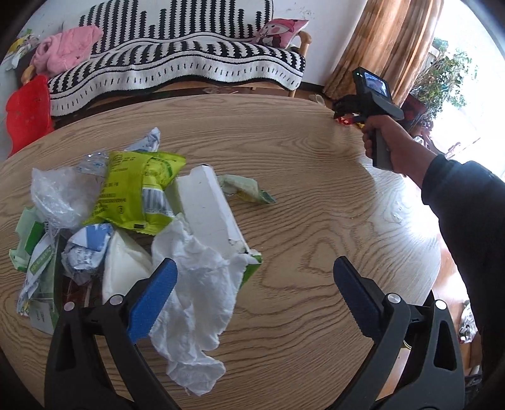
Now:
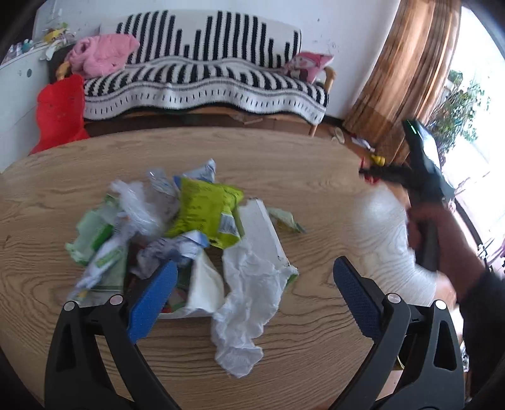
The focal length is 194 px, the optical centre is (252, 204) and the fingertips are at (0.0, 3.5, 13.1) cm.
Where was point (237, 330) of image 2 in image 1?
[182, 343]
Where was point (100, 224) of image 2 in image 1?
[32, 223]
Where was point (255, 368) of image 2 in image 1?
[218, 384]
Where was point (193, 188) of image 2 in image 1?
[115, 161]
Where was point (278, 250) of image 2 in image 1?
[231, 230]
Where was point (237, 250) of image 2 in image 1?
[170, 236]
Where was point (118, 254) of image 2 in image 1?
[50, 255]
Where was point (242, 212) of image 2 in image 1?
[183, 183]
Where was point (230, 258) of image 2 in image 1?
[159, 248]
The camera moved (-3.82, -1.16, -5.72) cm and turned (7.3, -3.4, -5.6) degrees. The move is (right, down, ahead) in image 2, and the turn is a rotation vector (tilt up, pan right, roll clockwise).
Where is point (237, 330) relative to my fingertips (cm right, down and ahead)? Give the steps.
Same point in image 1: (182, 343)
Lens distortion: too large to triangulate
Depth by eye ≈ 15.2 cm
Right of the camera ≈ -1.4 cm
Down from the camera ≈ 11.7 cm
Offset = (right, down, depth) - fingertips = (-1.4, 11.7, 15.2) - (0.0, 3.5, 13.1) = (-1.4, 8.2, 2.1) cm
Between the fingers? no
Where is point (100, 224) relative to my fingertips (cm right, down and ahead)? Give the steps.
Same point in image 1: (32, 223)
Lens distortion: too large to triangulate
Depth by eye ≈ 15.3 cm
Right of the camera ≈ -15.7 cm
Down from the camera ≈ 2.0 cm
Offset = (right, down, depth) - fingertips = (-15.7, 2.0, 15.3) - (0.0, 3.5, 13.1) = (-15.7, -1.5, 2.2) cm
Between the fingers? no
